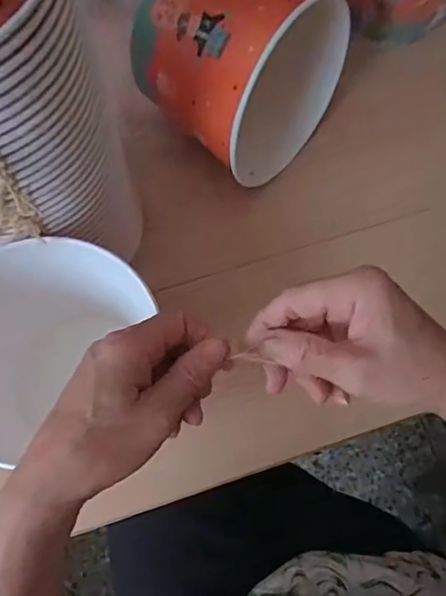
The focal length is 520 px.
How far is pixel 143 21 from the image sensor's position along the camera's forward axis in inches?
18.86

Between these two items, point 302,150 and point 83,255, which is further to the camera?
point 302,150

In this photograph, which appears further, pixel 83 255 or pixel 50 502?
pixel 83 255

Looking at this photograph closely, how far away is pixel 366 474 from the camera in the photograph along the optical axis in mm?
1037

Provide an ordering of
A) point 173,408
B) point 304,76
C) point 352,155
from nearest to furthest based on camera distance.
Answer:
point 173,408 < point 304,76 < point 352,155

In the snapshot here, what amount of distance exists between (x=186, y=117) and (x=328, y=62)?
142 mm

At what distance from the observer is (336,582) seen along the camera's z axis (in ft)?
1.378

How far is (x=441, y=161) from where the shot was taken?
0.545m

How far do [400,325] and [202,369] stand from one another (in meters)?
0.114

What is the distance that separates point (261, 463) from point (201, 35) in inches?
14.38

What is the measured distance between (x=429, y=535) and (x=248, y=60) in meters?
0.948

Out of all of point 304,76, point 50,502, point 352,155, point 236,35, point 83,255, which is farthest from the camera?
point 352,155

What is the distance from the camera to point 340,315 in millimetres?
303

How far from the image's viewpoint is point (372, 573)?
0.412 meters

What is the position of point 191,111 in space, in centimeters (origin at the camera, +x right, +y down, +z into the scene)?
(-2.7, -15.9, 48.3)

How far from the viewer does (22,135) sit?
32.8 cm

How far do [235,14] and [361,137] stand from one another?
0.631ft

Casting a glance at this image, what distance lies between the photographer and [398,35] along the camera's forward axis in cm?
58.3

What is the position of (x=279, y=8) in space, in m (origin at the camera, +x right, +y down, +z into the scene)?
(0.044, -0.216, 0.433)

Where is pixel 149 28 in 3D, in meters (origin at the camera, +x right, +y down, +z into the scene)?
(-0.060, -0.220, 0.477)

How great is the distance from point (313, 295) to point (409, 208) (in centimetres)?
29.0

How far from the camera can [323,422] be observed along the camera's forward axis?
0.464 metres

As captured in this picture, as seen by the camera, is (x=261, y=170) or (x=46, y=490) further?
(x=261, y=170)
